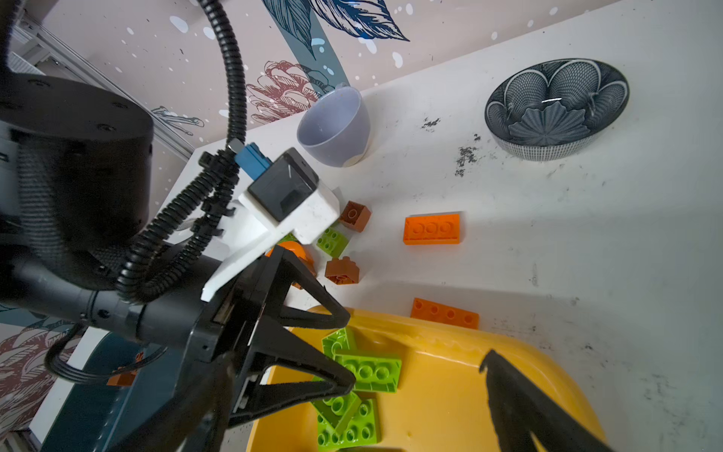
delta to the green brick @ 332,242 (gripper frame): left: 1.4 inches / down: 3.7 inches / forward: 9.4 inches
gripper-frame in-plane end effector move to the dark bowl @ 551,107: right: 8.6 inches / up: 2.6 inches
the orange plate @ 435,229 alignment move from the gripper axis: right: 3.5 inches / down: 2.1 inches
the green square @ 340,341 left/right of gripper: left
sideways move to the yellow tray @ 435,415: right: 2.6 inches
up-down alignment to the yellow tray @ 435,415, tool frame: down: 6.0 inches
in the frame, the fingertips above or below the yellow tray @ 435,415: above
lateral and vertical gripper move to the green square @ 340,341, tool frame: left: 0.8 inches / down: 5.5 inches
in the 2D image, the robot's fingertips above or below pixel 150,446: above
